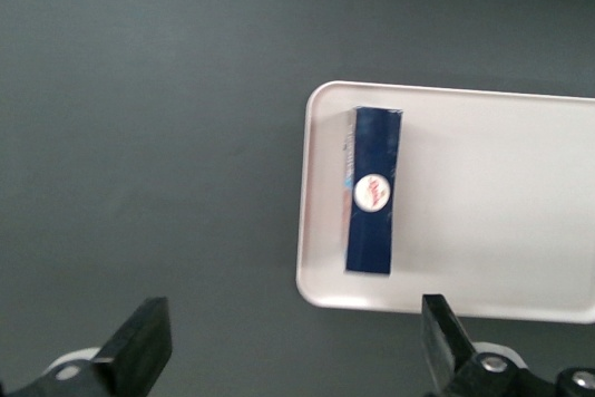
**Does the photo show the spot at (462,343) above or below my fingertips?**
below

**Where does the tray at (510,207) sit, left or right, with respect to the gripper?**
right

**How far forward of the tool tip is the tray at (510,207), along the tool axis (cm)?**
31.5

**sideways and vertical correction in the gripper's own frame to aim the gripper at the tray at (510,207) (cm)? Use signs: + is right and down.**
(22.4, 5.7)

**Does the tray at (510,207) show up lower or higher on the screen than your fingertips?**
higher

